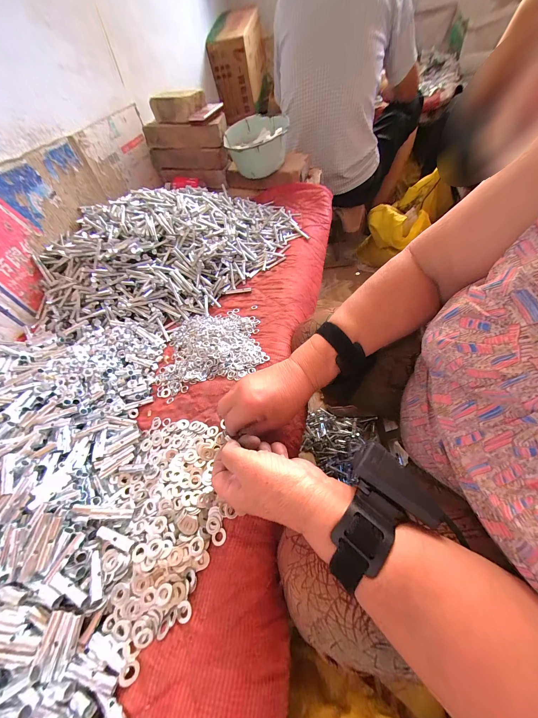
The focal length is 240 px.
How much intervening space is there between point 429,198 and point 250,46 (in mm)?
1167

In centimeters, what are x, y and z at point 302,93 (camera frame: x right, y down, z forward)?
(11.7, -93.5, 84.2)

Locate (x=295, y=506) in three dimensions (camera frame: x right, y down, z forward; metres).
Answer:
(0.022, 0.121, 0.201)

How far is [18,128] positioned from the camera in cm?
44.9

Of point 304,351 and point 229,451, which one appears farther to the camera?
point 304,351

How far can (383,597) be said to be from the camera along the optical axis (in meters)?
0.163

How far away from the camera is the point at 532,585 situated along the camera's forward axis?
0.539 ft

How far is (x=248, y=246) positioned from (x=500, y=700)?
2.159 ft

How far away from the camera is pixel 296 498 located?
20.1 cm

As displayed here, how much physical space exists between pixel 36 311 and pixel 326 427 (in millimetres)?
742

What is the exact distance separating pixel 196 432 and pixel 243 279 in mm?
347

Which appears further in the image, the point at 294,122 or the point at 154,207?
the point at 294,122

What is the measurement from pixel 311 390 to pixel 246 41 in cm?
178.2

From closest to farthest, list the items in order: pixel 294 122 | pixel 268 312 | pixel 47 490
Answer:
pixel 47 490, pixel 268 312, pixel 294 122

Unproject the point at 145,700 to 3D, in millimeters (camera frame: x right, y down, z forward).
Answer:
(-101, 278, 200)

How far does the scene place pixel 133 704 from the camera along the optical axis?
0.200m

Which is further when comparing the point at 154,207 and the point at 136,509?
the point at 154,207

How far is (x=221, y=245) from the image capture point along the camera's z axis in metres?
0.522

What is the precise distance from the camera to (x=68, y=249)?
47.6cm

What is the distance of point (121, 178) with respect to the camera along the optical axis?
673 mm

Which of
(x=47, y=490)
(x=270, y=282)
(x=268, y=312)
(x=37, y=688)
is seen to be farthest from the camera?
(x=270, y=282)

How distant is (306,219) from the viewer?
0.664m

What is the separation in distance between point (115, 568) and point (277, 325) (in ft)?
1.227
